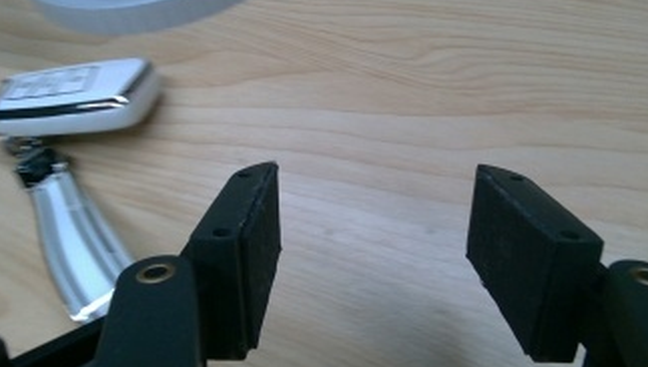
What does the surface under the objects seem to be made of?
Light-coloured wood or wood laminate
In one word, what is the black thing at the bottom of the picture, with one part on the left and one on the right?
Gripper
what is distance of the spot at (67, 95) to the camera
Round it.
0.16 m
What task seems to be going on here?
The open gripper may be getting ready to pick something up, but nothing is between its jaws yet.
